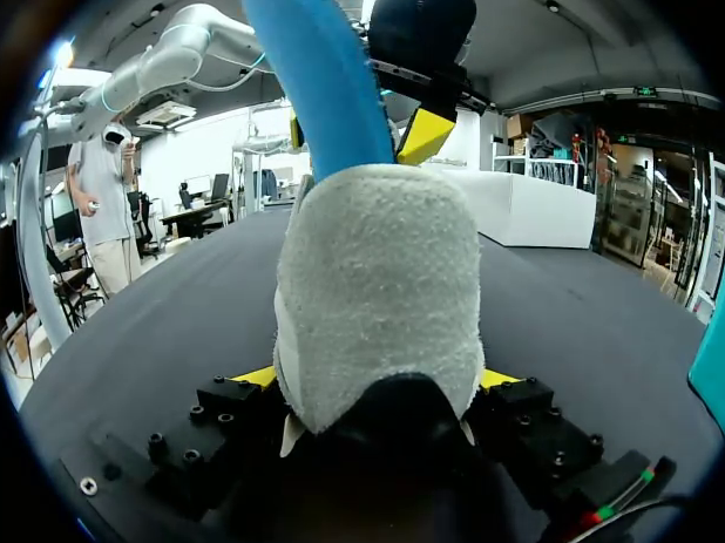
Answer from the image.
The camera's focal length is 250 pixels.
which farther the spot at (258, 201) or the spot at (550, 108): the spot at (550, 108)
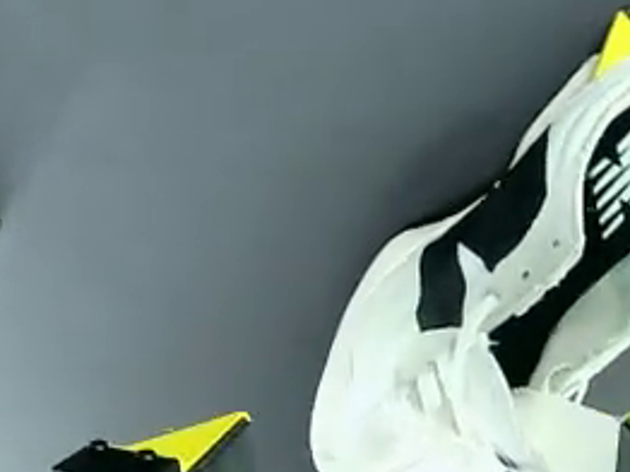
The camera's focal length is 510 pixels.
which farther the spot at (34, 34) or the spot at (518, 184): the spot at (34, 34)
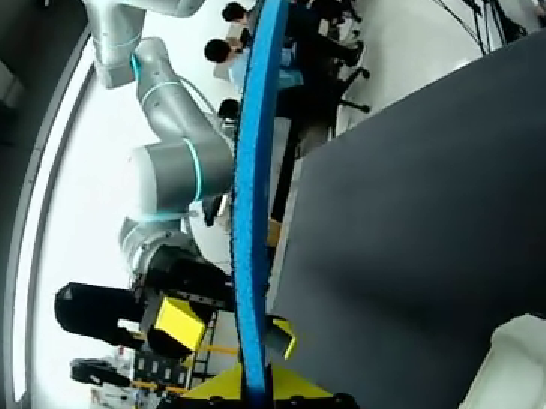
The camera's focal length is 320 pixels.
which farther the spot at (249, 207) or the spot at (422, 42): the spot at (422, 42)
